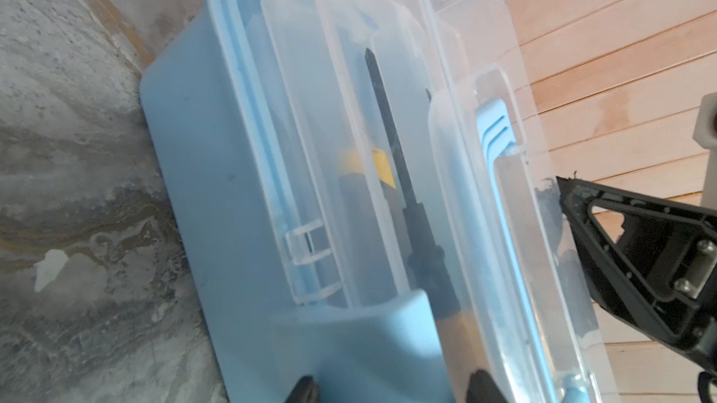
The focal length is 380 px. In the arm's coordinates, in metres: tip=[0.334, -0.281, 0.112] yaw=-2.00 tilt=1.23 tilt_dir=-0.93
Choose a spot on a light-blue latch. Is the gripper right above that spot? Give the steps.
Light-blue latch: pixel (377, 344)
Spot straight below the gripper: (389, 397)
Offset right in the image: about -0.013 m
Offset up in the image: about 0.011 m
Image right, in the arm's axes = (cos(yaw), sin(yaw)) = (cos(-2.00), sin(-2.00)) = (-0.416, -0.909)
Image up, in the arm's axes = (-sin(yaw), cos(yaw)) = (0.909, -0.416)
Move = offset right * image right + offset up * image up = -0.013 * (-0.416, -0.909) + 0.011 * (0.909, -0.416) = (0.015, 0.007) m
New position = tip + move = (0.334, -0.281) + (0.015, 0.007) = (0.349, -0.274) m
Length of the move = sqrt(0.015^2 + 0.007^2) = 0.017 m
Lined up (within 0.02 m)? 0.017 < 0.02, so yes
